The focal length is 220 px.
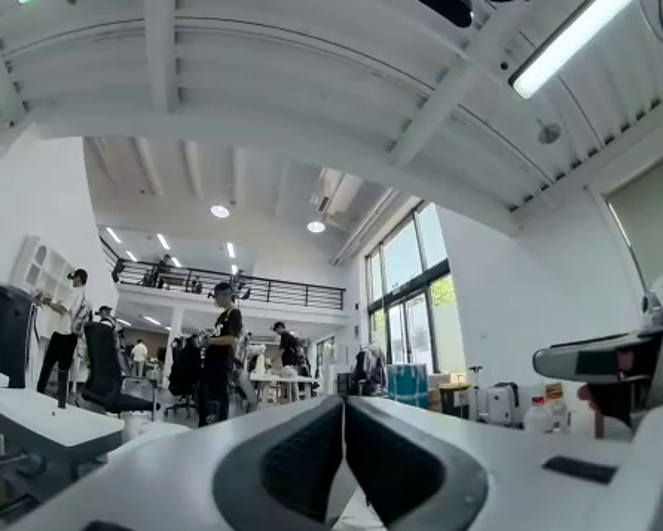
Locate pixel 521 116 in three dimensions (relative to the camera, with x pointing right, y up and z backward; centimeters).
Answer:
(160.9, 133.7, -140.2)

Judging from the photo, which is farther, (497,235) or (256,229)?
(256,229)

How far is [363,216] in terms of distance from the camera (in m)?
6.841

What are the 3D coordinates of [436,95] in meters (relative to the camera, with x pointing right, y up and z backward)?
(0.762, 1.291, -1.388)

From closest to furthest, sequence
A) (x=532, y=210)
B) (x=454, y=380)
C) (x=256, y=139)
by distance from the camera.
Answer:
(x=256, y=139)
(x=532, y=210)
(x=454, y=380)

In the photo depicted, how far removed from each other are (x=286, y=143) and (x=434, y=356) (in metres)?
4.365

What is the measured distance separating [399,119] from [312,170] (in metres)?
4.504

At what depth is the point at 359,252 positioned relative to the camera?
7.600 m

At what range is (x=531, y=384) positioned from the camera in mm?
1769

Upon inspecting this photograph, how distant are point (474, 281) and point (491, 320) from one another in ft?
2.176

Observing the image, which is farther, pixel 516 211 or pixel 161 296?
pixel 161 296

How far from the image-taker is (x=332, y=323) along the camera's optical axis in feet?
23.593

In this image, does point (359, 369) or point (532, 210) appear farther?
point (359, 369)

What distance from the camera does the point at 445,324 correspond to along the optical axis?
13.128 feet

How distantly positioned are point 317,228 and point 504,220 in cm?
546.3

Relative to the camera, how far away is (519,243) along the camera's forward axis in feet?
8.063

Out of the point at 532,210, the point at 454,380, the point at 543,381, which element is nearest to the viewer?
the point at 543,381

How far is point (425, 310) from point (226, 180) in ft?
21.727

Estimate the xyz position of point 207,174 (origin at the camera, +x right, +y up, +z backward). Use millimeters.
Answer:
(-3714, 2759, -6141)

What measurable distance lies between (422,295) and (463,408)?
2.629m

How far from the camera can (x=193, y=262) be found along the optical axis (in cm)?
655.0

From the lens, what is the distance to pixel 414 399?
269.5 centimetres

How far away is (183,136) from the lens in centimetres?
147.9
